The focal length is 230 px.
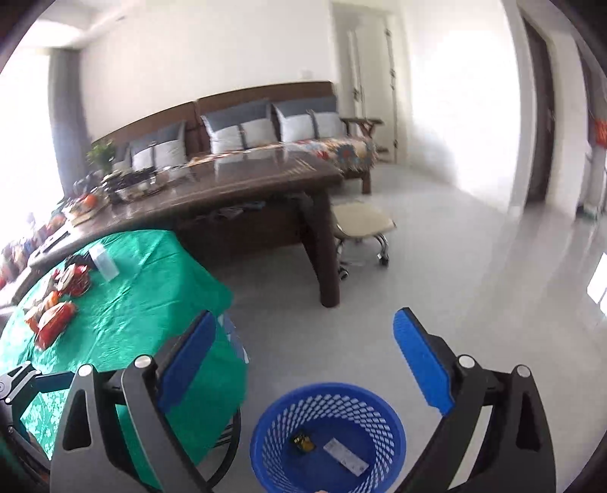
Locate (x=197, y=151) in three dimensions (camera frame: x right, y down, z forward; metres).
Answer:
(-0.965, -0.913, 1.835)

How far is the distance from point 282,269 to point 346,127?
158.7 cm

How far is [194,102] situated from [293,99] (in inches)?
35.83

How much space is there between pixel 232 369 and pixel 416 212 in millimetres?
1509

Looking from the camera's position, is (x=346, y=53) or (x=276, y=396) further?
(x=346, y=53)

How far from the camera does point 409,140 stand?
230.8 centimetres

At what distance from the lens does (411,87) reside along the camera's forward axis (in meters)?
1.909

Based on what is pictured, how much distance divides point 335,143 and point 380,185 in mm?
605

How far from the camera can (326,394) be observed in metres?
0.381

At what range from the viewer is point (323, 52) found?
1.633m

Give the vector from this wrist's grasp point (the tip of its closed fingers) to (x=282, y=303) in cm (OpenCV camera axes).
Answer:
(-7.9, 16.2, 74.6)

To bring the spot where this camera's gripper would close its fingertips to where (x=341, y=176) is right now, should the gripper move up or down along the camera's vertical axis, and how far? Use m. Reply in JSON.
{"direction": "up", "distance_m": 0.240}

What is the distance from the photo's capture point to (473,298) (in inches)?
30.34

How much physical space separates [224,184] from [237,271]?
523 millimetres

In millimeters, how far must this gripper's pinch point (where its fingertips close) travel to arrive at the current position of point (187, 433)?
228

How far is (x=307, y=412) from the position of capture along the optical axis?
1.351 feet

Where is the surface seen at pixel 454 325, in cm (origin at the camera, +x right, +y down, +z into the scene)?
(55.1, 26.7, 68.8)

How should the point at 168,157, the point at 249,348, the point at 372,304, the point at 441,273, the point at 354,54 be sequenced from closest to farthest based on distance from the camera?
1. the point at 249,348
2. the point at 372,304
3. the point at 441,273
4. the point at 168,157
5. the point at 354,54

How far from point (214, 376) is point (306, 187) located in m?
0.493

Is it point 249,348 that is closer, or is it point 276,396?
point 276,396

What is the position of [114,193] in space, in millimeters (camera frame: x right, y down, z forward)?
(-792, -244, 721)

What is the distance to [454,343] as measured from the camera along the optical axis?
63.0cm

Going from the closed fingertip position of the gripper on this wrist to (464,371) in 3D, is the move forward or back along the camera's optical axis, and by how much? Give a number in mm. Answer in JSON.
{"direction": "back", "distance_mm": 68}

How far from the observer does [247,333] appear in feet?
2.517

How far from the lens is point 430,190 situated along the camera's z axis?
5.882ft

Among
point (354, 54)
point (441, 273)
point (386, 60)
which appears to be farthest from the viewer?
point (354, 54)

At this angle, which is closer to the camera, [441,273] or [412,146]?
[441,273]
